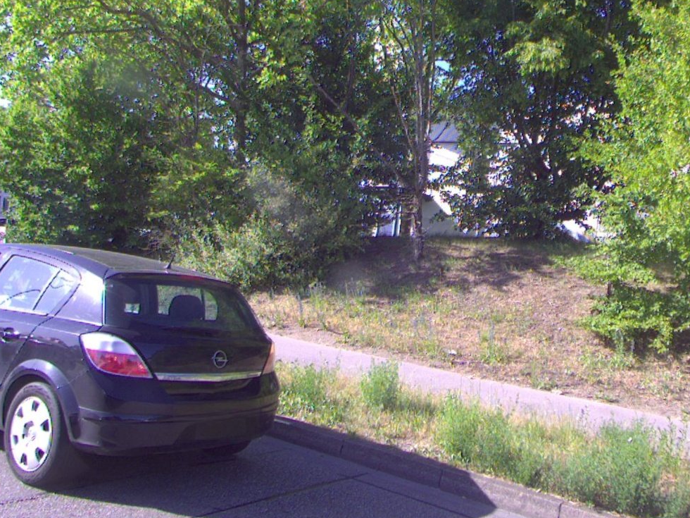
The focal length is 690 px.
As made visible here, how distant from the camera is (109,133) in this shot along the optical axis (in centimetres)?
1899

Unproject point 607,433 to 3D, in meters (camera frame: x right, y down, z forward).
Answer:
(2.52, 1.61, 6.36)

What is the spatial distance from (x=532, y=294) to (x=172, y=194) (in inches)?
366

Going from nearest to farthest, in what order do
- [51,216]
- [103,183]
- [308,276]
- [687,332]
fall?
[687,332] → [308,276] → [103,183] → [51,216]

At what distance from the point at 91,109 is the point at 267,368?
50.5ft

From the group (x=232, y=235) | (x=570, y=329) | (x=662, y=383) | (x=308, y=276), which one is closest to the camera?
(x=662, y=383)

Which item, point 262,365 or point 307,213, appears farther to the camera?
point 307,213

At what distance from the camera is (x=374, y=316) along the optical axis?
12.7 metres

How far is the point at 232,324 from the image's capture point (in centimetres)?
487

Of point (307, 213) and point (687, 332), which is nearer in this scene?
point (687, 332)

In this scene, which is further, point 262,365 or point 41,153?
point 41,153

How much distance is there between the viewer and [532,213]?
14.9m

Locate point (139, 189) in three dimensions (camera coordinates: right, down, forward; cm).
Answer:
(-524, -169, 1884)

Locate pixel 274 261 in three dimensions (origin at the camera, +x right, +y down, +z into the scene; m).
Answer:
(-1.51, 0.06, 15.65)

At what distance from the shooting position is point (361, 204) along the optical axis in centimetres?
1639

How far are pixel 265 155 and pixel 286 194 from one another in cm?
152

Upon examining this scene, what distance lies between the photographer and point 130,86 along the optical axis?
1876 cm

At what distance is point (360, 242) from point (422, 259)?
149cm

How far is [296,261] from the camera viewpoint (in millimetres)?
14919

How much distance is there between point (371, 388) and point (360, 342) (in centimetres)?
452

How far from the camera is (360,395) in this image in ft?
24.8

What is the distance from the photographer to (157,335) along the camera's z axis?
448 cm

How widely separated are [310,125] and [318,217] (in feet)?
8.88
